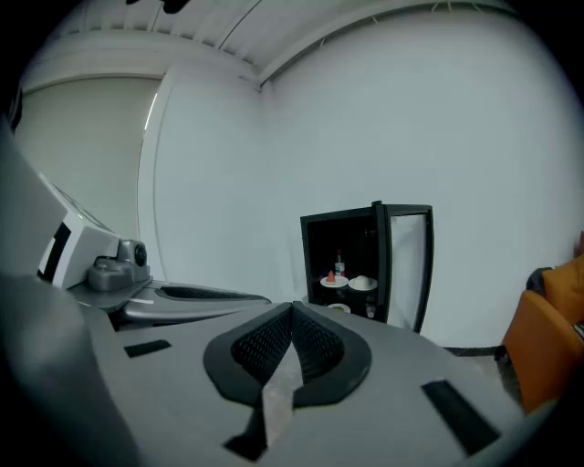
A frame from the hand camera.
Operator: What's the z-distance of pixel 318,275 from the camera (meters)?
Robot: It's roughly 0.731 m from the lens.
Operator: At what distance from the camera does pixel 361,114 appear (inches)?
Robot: 27.0 in.
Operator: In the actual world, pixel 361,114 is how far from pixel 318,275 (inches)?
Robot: I'd say 42.0 in.
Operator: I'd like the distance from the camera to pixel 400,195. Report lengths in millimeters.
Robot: I'd estimate 647 mm.
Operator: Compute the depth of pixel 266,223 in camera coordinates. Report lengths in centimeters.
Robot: The camera is 115.9 cm from pixel 266,223.
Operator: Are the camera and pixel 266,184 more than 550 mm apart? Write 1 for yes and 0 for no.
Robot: 1
